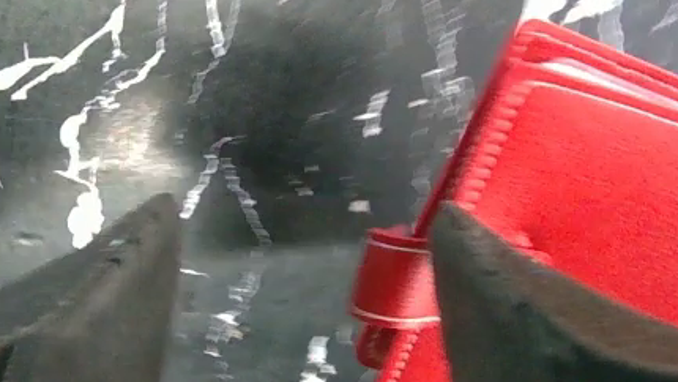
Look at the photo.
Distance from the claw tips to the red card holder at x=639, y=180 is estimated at 7.2 centimeters.
